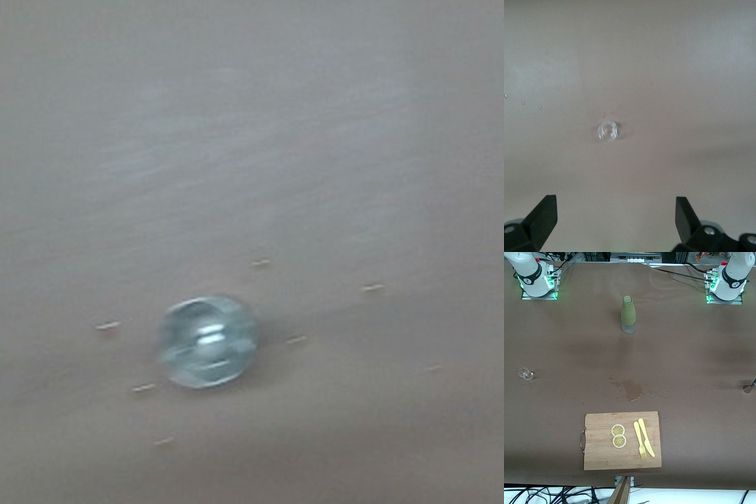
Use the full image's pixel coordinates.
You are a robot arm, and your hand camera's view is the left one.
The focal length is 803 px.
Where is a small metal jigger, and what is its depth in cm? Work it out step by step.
Position in the image: (205, 342)
Edge pixels: (157, 343), (257, 343)
Size in pixels = 257 − 157 = 100 px
True size ≈ 6.7 cm
Distance = focal length × true size / size in pixels = 803 × 6.7 / 100 = 53.8 cm
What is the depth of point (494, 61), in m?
0.543
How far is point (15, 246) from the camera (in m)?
0.533
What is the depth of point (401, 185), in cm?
54.6
